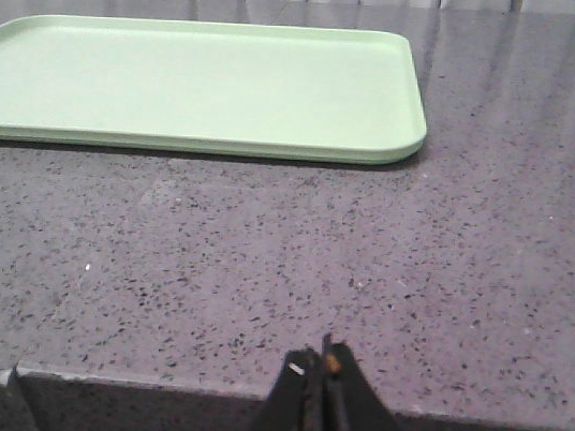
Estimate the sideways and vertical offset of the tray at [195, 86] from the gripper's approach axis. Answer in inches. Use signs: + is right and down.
-3.6, -1.7
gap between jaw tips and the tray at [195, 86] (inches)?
13.0
